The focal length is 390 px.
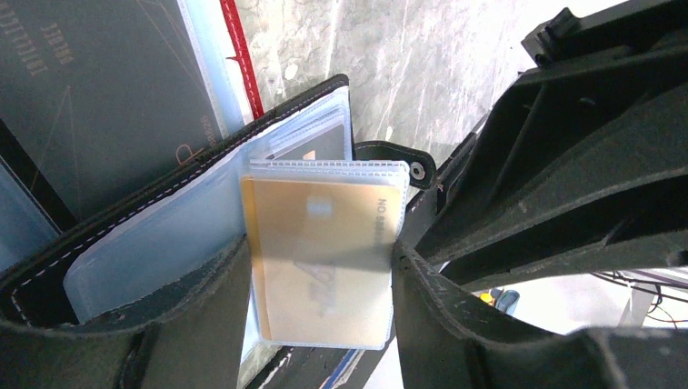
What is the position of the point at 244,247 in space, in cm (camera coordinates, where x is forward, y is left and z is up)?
(13.0, 3.3, -1.8)

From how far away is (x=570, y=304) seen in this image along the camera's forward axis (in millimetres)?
955

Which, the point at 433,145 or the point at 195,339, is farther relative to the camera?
the point at 433,145

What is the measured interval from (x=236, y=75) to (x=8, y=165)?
0.232 feet

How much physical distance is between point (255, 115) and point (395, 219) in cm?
6.4

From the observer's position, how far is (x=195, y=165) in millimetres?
118

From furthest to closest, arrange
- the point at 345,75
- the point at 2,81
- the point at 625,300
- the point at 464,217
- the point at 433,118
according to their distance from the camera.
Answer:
the point at 625,300
the point at 433,118
the point at 345,75
the point at 464,217
the point at 2,81

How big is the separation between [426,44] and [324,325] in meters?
0.20

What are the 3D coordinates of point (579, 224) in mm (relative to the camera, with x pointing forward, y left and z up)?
(125, -75, -10)

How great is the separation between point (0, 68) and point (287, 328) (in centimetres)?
13.2

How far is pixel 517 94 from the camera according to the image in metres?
0.15

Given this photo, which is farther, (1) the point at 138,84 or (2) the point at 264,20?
(2) the point at 264,20

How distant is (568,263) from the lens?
125 mm

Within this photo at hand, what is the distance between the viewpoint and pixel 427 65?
28.7 centimetres

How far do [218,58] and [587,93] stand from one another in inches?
4.62

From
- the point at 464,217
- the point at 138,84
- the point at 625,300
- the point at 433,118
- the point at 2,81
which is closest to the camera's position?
the point at 2,81

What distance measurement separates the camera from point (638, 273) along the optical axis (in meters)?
0.66

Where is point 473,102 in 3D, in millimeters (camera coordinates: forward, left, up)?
(415, -137, 97)

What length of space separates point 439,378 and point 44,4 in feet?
0.37

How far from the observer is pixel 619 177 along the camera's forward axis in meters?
0.10

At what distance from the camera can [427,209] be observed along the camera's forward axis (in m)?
0.36

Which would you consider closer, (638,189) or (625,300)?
(638,189)

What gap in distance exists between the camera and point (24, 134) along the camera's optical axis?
0.08 metres
